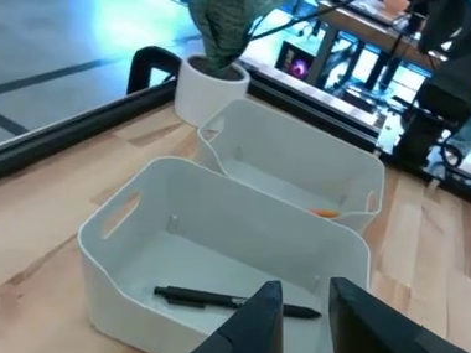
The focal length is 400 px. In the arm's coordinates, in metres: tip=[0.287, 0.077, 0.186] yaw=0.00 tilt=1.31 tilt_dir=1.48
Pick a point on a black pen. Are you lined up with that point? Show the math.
Black pen: pixel (181, 296)
Going straight down, the gripper lands: below the image
Gap right in the image ≈ -0.024 m
Gap up in the image ≈ 0.153 m
Image right, in the arm's axes = (cos(yaw), sin(yaw)) = (cos(0.00), sin(0.00)) = (1.000, 0.000)
Image up, in the arm's axes = (-sin(yaw), cos(yaw)) = (0.000, 1.000)
Move = gap right × image right + gap up × image up = -0.024 × (1.000, 0.000) + 0.153 × (0.000, 1.000) = (-0.024, 0.153) m
New position = tip + move = (0.287, 0.077) + (-0.024, 0.153) = (0.263, 0.230) m
Length of the move = √((-0.024)² + 0.153²) = 0.155 m
Lined up (within 0.02 m)? 0.155 ≥ 0.02, so no
